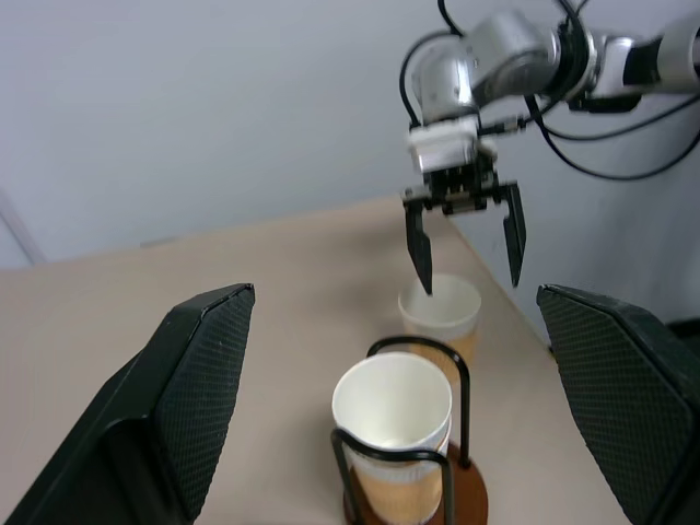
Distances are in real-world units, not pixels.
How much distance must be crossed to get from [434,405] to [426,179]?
17.8cm

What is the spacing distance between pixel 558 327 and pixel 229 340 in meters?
0.071

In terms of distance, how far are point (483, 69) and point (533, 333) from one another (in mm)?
257

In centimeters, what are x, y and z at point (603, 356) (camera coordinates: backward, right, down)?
(-7.7, 4.5, 1.6)

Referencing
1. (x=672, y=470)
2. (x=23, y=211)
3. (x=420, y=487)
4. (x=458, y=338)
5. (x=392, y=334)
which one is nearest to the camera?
(x=672, y=470)

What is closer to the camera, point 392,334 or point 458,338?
point 458,338

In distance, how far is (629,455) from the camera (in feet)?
0.229

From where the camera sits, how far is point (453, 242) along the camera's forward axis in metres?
0.591

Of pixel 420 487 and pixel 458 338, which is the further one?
pixel 458 338

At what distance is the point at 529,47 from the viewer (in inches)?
13.27

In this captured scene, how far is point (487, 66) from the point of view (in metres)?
0.348

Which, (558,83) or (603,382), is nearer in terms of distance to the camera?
(603,382)

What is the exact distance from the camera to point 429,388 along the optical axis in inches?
11.18

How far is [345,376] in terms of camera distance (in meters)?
0.280

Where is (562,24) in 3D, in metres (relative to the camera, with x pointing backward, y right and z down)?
(-0.374, 0.186, -0.212)

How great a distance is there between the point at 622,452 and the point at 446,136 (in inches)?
10.04

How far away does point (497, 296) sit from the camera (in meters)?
0.488

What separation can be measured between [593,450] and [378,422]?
23.3 cm

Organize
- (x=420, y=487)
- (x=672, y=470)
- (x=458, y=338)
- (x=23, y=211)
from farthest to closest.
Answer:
(x=23, y=211) > (x=458, y=338) > (x=420, y=487) > (x=672, y=470)

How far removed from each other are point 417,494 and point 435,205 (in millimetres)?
215

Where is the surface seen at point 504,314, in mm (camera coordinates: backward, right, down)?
(-465, 166, 53)

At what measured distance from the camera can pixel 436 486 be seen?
0.885ft

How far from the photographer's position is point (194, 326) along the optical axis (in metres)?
0.072
